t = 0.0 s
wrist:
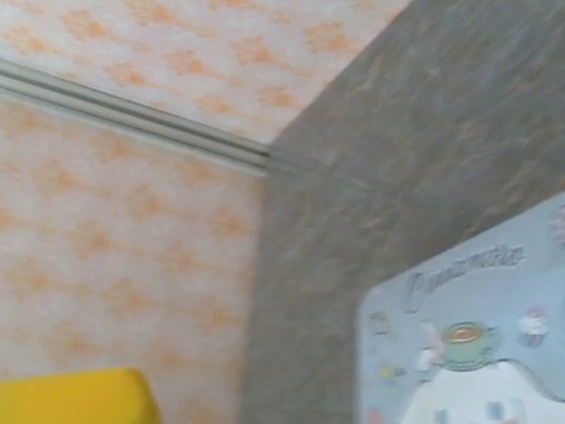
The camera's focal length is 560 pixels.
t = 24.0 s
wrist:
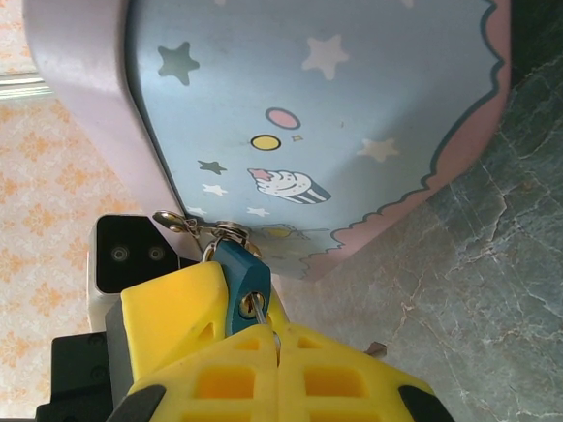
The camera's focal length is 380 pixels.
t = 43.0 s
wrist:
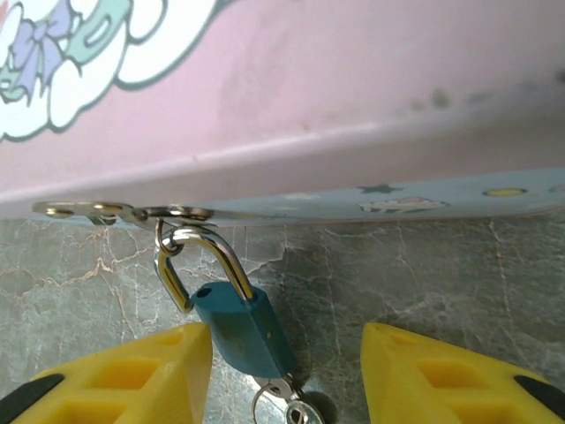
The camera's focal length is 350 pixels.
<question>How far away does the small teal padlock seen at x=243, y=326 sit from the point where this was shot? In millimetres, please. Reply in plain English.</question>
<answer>I'd estimate 91 mm.</answer>
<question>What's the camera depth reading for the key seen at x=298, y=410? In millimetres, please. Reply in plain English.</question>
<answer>I'd estimate 103 mm.</answer>
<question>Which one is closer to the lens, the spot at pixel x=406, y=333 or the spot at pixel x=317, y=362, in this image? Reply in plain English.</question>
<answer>Going with the spot at pixel x=406, y=333.</answer>
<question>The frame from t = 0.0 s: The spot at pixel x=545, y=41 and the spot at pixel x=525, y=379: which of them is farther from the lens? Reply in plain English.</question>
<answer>Probably the spot at pixel x=545, y=41.</answer>
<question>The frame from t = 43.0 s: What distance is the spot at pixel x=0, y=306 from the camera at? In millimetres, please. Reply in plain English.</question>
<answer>The spot at pixel x=0, y=306 sits about 217 mm away.</answer>
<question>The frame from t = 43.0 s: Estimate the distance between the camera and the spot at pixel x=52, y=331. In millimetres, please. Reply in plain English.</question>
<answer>It's 182 mm away.</answer>
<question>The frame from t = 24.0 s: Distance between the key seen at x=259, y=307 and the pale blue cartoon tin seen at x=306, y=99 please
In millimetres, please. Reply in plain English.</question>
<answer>Approximately 70 mm.</answer>
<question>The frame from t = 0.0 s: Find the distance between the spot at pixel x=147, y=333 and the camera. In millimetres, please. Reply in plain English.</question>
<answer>It's roughly 753 mm from the lens.</answer>
